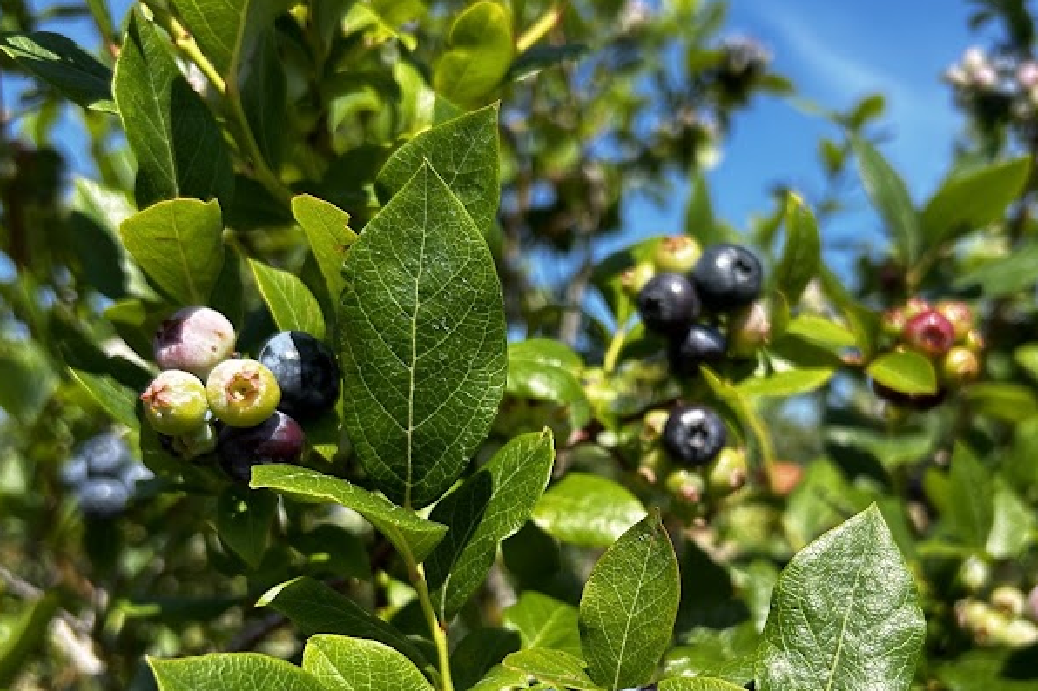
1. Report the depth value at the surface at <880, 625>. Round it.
It's 20 centimetres away.
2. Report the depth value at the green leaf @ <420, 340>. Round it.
It's 19 centimetres away.
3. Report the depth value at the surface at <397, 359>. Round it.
It's 19 centimetres away.
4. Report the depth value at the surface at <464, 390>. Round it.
It's 20 centimetres away.
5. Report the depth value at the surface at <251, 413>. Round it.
It's 21 centimetres away.
